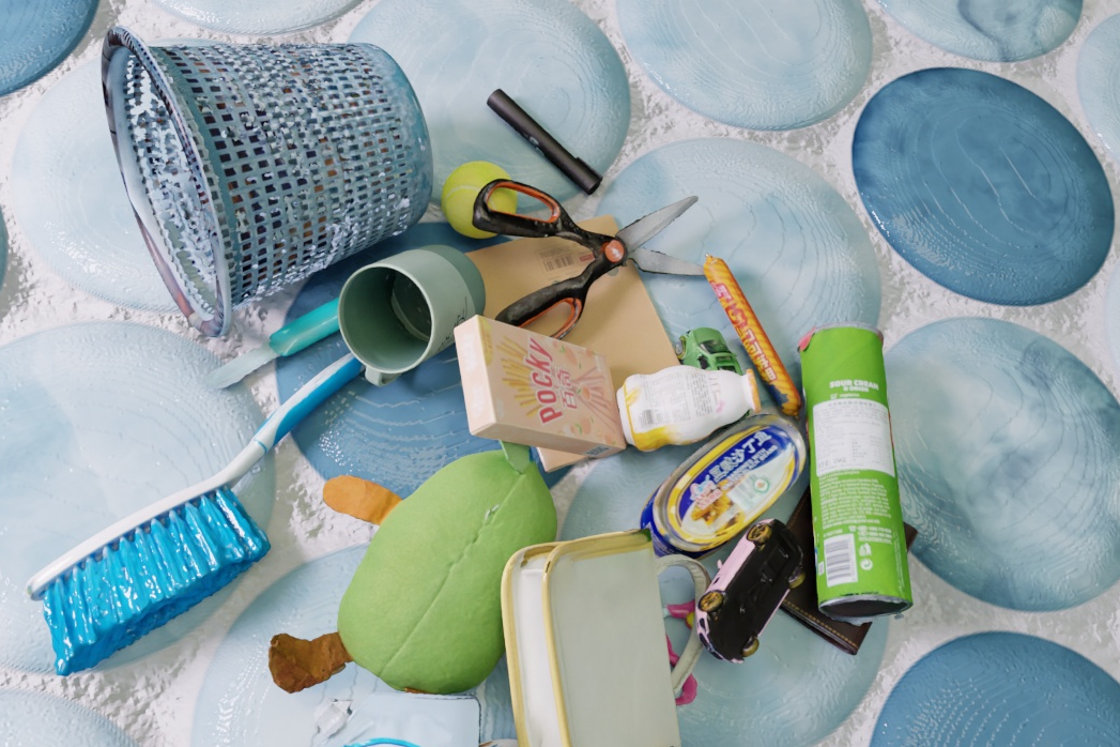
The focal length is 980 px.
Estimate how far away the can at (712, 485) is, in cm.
78.4
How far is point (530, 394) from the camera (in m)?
0.732
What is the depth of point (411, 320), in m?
0.732
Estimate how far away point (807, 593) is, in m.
0.783
